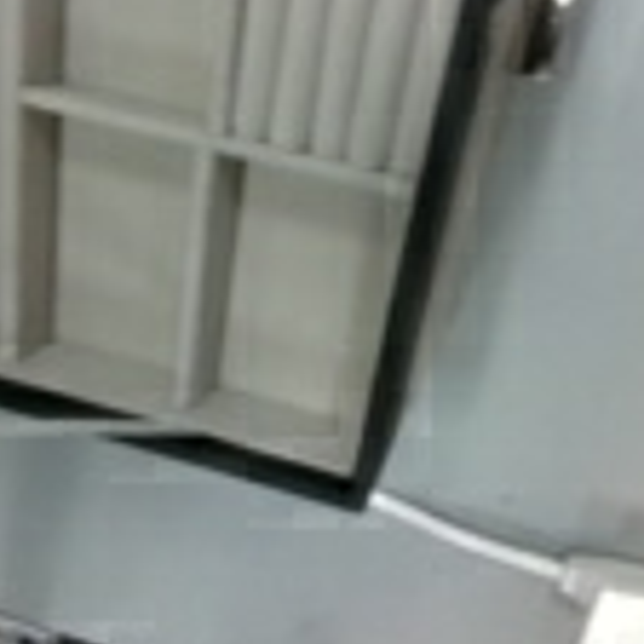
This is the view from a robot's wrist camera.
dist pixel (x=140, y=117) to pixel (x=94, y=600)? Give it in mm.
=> 287
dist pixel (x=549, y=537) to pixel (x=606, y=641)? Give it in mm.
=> 43
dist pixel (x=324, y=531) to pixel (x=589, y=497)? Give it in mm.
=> 114
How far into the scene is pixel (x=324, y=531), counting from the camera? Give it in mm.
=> 380
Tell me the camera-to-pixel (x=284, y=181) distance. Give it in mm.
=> 239
